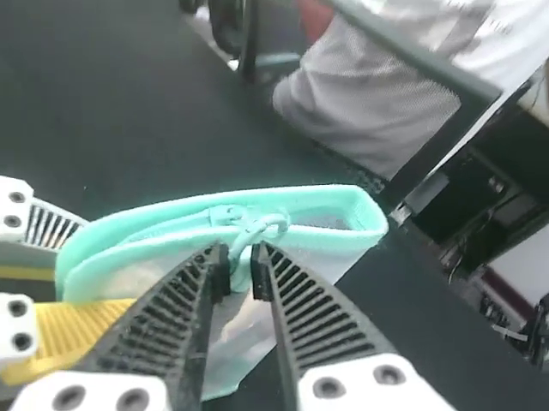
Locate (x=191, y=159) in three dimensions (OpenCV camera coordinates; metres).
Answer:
(-0.094, -0.048, 0.468)

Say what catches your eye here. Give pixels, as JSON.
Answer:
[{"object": "mint-green zipper pull cord", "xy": [255, 228]}]

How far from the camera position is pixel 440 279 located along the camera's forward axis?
504 mm

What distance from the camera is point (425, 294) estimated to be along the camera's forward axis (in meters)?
0.476

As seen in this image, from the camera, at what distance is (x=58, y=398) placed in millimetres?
69

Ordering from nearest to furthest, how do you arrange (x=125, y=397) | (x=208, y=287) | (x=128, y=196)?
1. (x=125, y=397)
2. (x=208, y=287)
3. (x=128, y=196)

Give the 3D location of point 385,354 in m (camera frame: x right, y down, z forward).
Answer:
(0.025, 0.033, 0.083)

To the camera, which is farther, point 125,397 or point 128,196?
point 128,196

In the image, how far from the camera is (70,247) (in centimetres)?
13.0

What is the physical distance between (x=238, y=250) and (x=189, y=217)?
2.2 centimetres

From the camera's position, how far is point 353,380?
7.5 cm

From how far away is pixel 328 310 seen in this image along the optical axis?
9.6 cm

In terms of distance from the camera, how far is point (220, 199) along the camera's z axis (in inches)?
5.87

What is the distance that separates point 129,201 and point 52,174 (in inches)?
2.92

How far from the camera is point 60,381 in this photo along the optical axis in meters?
0.071

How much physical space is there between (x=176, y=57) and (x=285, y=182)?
280 mm

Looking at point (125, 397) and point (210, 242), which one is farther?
point (210, 242)

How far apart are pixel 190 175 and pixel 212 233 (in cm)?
31.9
